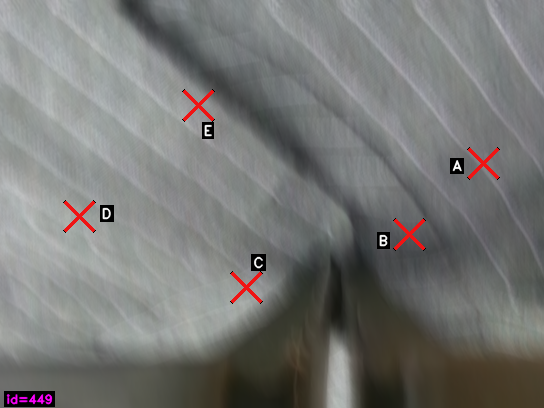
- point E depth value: 0.13 metres
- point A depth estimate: 0.12 metres
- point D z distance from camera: 0.15 metres
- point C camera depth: 0.17 metres
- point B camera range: 0.14 metres
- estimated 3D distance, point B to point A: 0.03 metres
